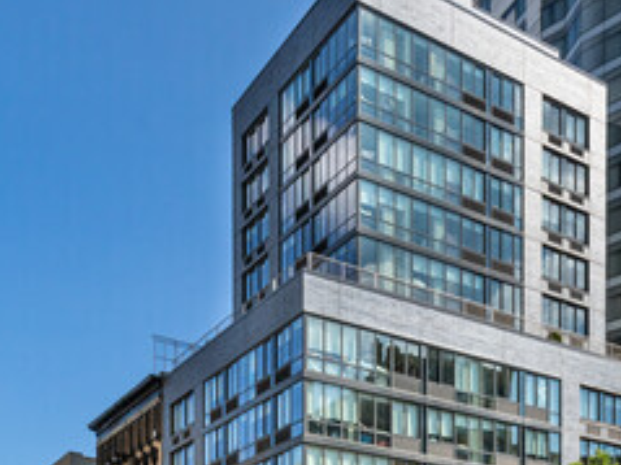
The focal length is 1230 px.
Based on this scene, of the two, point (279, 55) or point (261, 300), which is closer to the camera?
point (261, 300)

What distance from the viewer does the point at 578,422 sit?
226 ft

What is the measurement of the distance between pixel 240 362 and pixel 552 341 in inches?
709

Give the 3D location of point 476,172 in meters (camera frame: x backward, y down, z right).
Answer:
(-69.20, -3.38, 9.44)

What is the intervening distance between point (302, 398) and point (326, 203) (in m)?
13.8

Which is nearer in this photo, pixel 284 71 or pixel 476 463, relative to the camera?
pixel 476 463

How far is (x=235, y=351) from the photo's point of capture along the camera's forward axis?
222ft

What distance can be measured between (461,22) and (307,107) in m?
9.96

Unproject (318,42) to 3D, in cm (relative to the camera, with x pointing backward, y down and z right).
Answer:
(-6967, -1058, 52)

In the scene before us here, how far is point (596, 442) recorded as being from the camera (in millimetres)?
69966

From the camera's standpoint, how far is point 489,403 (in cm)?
6499

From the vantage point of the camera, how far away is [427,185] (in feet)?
219

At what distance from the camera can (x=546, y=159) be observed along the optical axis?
2900 inches

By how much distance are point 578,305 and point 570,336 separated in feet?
7.12

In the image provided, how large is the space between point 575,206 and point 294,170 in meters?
17.5

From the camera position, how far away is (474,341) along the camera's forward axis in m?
64.8

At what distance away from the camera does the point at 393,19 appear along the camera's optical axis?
2596 inches

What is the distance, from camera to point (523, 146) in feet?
237

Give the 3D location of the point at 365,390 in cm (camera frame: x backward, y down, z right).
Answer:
(-5991, 778, 271)

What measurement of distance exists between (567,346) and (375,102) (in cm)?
1853

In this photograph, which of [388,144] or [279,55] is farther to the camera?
[279,55]
